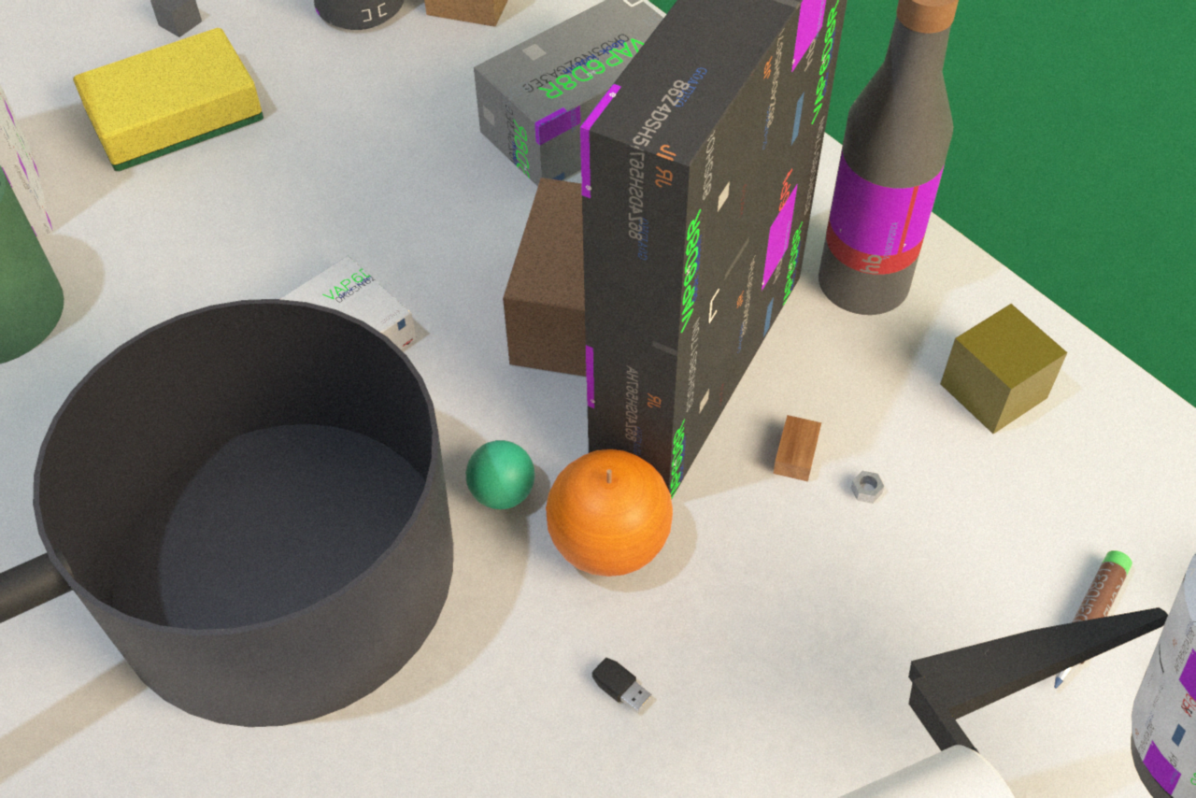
Operator: quick q: the ball near (500, 475) under 40 cm from the cam?
Robot: no
Operator: quick q: the box near (698, 214) under 100 cm from the cam?
Robot: yes
Operator: quick q: the block near (797, 448) under 40 cm from the cam?
Robot: no
Operator: quick q: the spot at (390, 384) under 40 cm from the cam?
Robot: no
Operator: quick q: the USB stick near (620, 684) under 100 cm from the cam?
Robot: yes
Operator: quick q: the spot at (525, 290) under 40 cm from the cam?
Robot: no
Operator: Depth reading at the spot at (91, 363)?
Robot: 86.2 cm
Operator: Can you estimate how far the spot at (120, 423) is from the box near (698, 214)?
Robot: 34.8 cm
